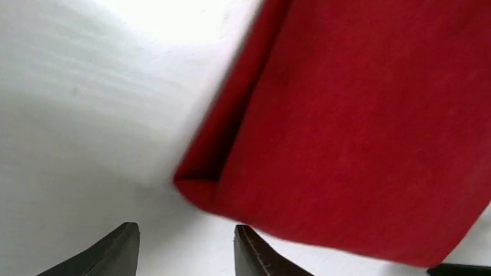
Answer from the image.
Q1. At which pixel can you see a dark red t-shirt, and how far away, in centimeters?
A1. [368, 106], 16.3 centimetres

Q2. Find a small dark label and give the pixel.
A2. I don't see the small dark label anywhere in the frame.

